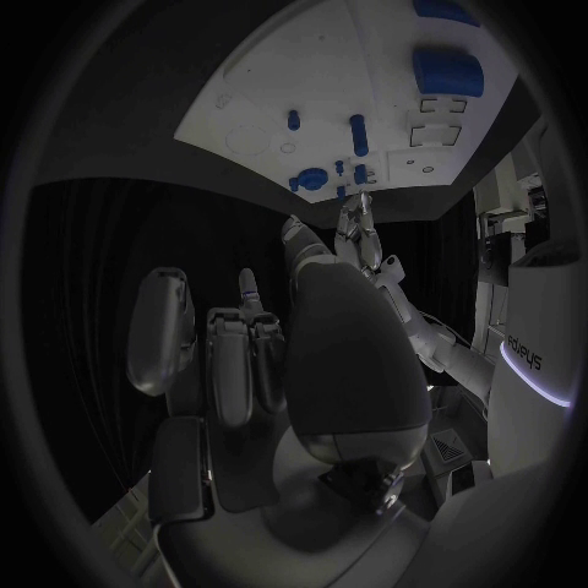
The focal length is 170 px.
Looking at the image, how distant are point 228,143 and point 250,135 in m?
0.035

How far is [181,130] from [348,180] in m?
0.324

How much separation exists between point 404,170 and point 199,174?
1.294ft

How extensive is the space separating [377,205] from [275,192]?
1.103 feet

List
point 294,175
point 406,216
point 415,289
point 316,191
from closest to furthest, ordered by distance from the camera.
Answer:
point 294,175 < point 316,191 < point 406,216 < point 415,289

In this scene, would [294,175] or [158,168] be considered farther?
[294,175]

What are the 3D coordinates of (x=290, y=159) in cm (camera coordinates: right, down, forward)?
(0.1, -18.3, 24.7)

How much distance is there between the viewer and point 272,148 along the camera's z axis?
0.214 metres

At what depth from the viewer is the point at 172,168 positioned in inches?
8.27

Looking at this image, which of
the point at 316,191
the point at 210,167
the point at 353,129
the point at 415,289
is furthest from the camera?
the point at 415,289

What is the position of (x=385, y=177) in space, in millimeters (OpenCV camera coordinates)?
(200, -196, 281)

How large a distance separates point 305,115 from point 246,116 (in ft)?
0.228

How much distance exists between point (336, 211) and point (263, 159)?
37.8cm

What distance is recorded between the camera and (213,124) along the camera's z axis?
0.485 ft

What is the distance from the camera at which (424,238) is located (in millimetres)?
1063

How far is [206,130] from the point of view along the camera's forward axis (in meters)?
0.154

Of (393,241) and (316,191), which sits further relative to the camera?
(393,241)

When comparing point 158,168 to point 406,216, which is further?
point 406,216

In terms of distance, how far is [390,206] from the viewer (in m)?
0.470

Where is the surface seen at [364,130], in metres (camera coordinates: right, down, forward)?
(0.082, -0.145, 0.138)

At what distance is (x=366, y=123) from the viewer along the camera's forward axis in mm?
142

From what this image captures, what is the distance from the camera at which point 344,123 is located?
0.483 ft

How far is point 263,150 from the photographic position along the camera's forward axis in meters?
0.215
